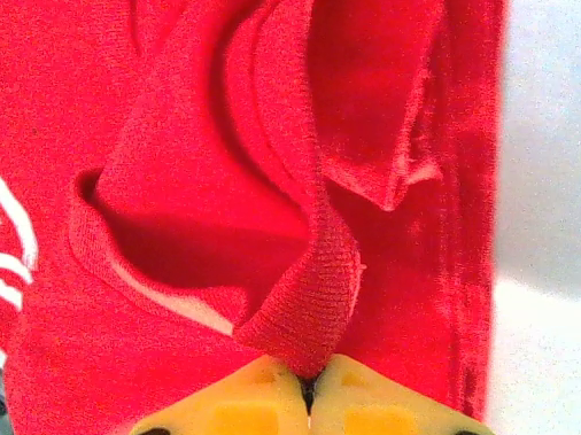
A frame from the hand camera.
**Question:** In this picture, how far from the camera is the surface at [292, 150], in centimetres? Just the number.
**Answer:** 10.0

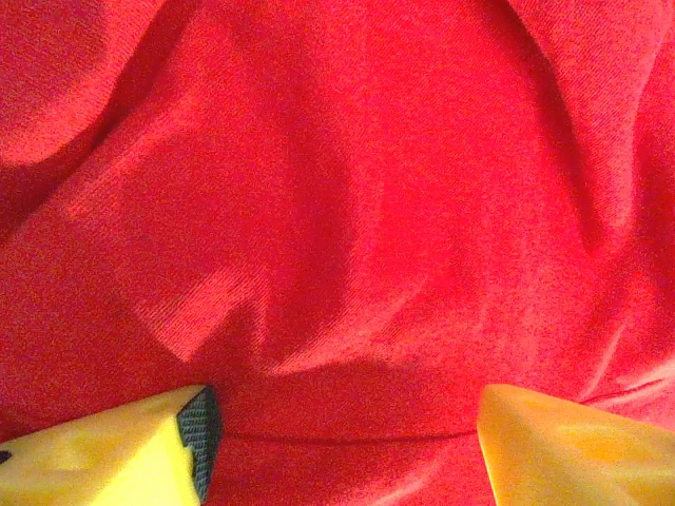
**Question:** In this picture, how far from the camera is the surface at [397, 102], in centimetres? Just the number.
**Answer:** 9.0

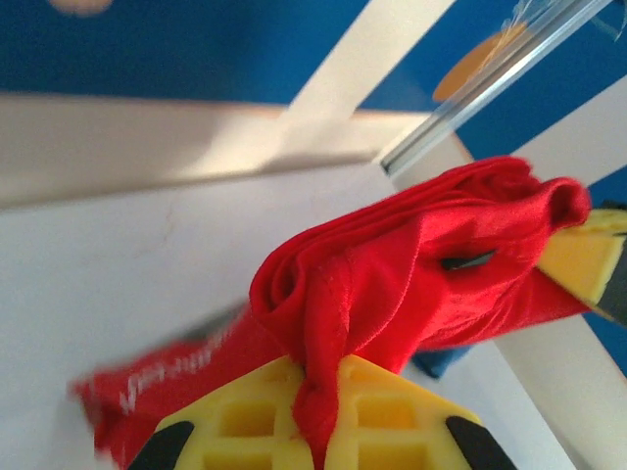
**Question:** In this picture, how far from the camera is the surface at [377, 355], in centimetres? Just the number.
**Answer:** 10.6

